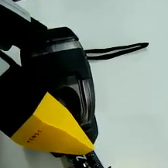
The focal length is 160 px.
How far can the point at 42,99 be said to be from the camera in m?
0.079

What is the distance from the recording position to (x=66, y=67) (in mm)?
96

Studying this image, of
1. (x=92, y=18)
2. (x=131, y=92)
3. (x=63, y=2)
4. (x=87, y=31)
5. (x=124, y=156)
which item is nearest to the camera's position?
(x=124, y=156)

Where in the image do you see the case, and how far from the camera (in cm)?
(68, 77), 9.4 cm

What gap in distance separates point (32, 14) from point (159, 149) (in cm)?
36.6

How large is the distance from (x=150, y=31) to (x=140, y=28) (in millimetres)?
21

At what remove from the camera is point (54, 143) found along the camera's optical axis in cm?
8.3

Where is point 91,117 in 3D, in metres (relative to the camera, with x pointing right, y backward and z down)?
(0.005, -0.111, 0.023)

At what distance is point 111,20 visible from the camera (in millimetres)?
315

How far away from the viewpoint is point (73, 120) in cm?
8.8

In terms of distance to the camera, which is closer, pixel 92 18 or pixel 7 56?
pixel 7 56

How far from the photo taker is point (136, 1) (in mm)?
425

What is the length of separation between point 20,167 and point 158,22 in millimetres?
365

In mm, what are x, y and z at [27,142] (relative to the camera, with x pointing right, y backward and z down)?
(-30, -80, 31)

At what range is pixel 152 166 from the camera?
0.396 ft

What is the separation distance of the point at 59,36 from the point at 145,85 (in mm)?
127

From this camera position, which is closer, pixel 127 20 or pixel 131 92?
pixel 131 92

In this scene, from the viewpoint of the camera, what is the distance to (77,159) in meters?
0.116
